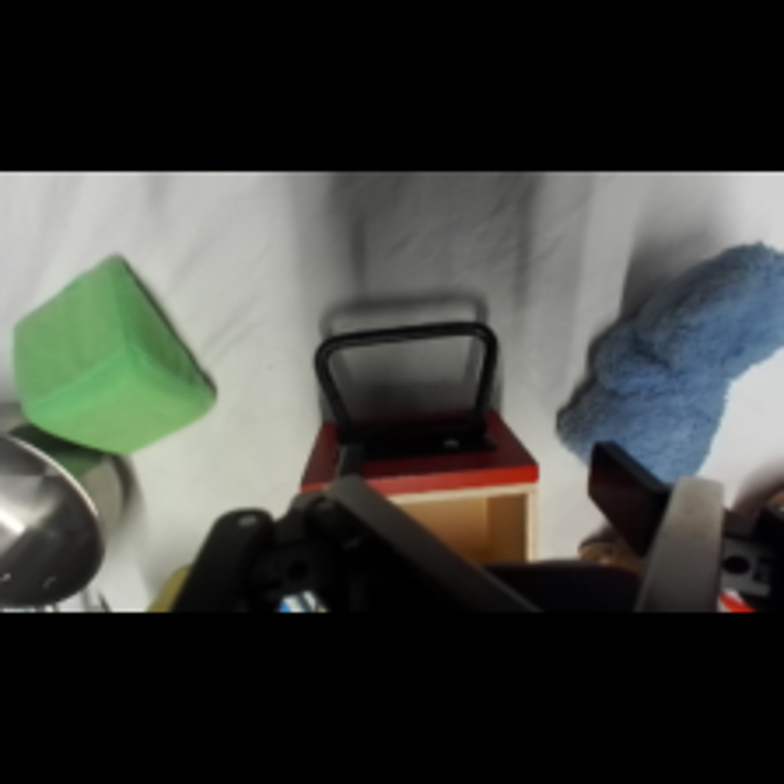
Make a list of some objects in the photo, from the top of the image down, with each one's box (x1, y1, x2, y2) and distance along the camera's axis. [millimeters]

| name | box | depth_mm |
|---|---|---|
| blue cloth | [560, 245, 784, 483] | 237 |
| green foam block | [14, 259, 217, 455] | 223 |
| red wooden box | [301, 410, 539, 564] | 304 |
| metal bowl | [0, 434, 122, 609] | 310 |

